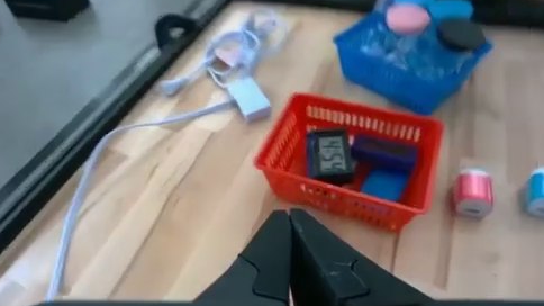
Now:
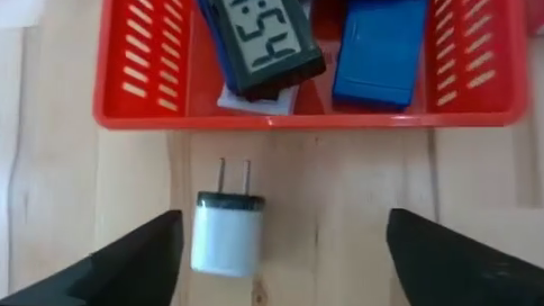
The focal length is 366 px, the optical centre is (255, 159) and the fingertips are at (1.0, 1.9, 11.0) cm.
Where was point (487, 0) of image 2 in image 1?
[424, 178]
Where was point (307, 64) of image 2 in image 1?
[346, 174]
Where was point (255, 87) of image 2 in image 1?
[322, 176]
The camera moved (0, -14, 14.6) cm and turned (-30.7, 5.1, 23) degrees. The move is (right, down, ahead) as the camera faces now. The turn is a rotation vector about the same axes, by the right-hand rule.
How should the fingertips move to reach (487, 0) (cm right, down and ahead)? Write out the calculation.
Match in image 1: (424, 178)
Lens distortion: small
Corrected for the turn = (424, 178) rotated by (30.7, -5.1, -23) degrees = (362, -100)
Shift in x = 362 - 487 = -125 px
Pixels from centre = 362 - 255 = 107 px
Depth = (focal length * move right - pixels from centre * move ahead) / shift = (366 * 0 - 107 * 14.6) / (-125) = (0 - 1562.2) / (-125) = -1562.2 / (-125) = 12.5 cm
Right of the camera: about 8.1 cm
Down from the camera: about -5.5 cm
From the fingertips = (right, down, depth) - fingertips = (8.1, -5.5, 12.5) - (1.0, 1.9, 11.0) = (7.1, -7.4, 1.5) cm
Between the fingers? no
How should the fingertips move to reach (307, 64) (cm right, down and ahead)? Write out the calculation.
Match in image 1: (346, 174)
Lens distortion: small
Corrected for the turn = (346, 174) rotated by (30.7, -5.1, -23) degrees = (279, -69)
Shift in y = -69 - 64 = -133 px
Pixels from centre = -69 - 159 = -228 px
Depth = (focal length * move down - pixels from centre * move ahead) / shift = (366 * (-14) - (-228) * 14.6) / (-133) = (-5124 - (-3328.8)) / (-133) = -1795.2 / (-133) = 13.5 cm
Right of the camera = (x - centre x) * depth / focal length = (307 - 255) * 13.5 / 366 = 1.9 cm
Down from the camera = (y - centre y) * depth / focal length = (64 - 159) * 13.5 / 366 = -3.5 cm
From the fingertips = (right, down, depth) - fingertips = (1.9, -3.5, 13.5) - (1.0, 1.9, 11.0) = (0.9, -5.4, 2.5) cm
Between the fingers? no
